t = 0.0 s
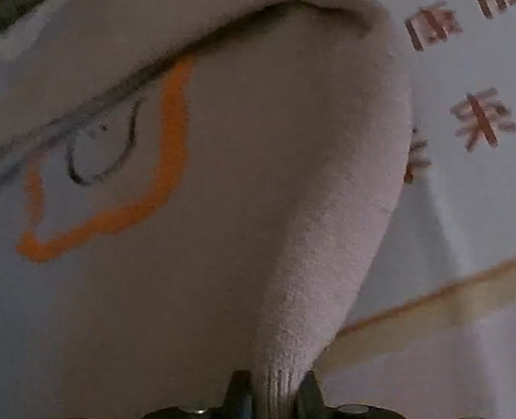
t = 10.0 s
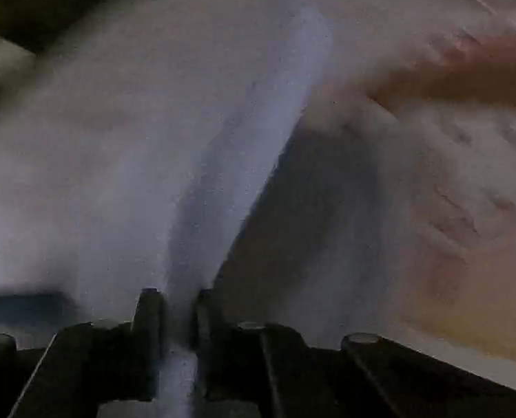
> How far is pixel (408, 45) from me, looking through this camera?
0.343 m
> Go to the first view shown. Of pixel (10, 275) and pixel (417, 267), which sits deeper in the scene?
pixel (10, 275)
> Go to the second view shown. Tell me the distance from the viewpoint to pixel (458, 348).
0.198 m
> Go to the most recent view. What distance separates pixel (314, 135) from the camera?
0.319 m
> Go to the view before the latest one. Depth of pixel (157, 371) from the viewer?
0.201 m
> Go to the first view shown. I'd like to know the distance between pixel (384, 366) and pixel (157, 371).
0.086 m
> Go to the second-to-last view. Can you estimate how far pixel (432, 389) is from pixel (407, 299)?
0.034 m
